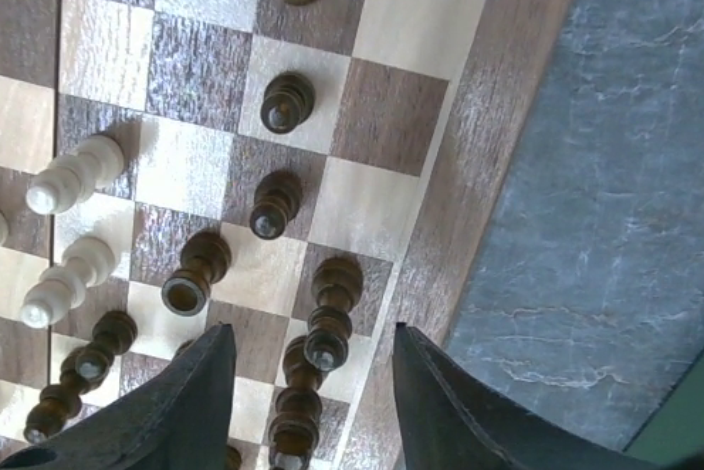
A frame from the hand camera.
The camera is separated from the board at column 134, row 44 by one hundred eighty-four millimetres.
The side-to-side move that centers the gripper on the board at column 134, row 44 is fifty-four millimetres left.
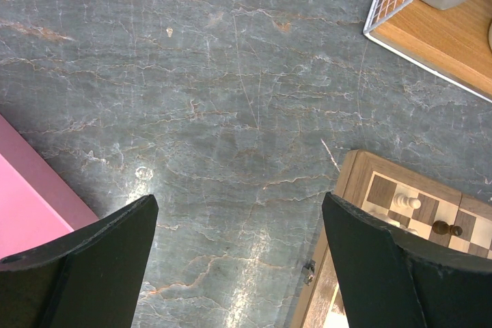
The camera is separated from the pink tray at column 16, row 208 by two hundred sixty-eight millimetres.
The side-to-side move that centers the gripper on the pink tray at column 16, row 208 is two hundred six millimetres left.
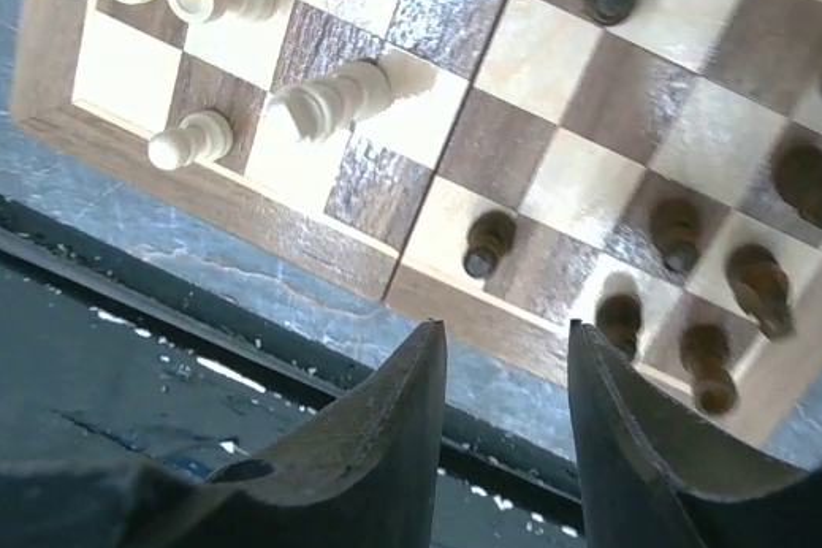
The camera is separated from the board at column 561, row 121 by two hundred six millimetres.
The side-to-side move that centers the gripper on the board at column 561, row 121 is seventeen millimetres right.
